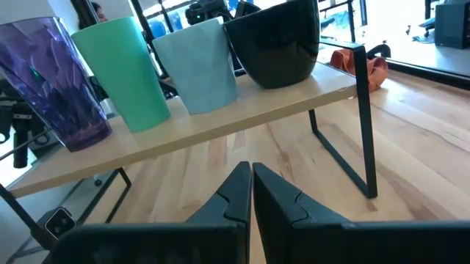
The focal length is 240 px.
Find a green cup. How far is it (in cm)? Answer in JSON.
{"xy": [110, 43], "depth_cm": 25.7}
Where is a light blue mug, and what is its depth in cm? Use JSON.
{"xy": [192, 48], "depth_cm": 25.2}
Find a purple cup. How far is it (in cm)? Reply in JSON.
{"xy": [41, 67], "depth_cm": 28.6}
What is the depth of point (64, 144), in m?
0.330
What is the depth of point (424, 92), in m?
0.450
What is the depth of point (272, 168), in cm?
38.7
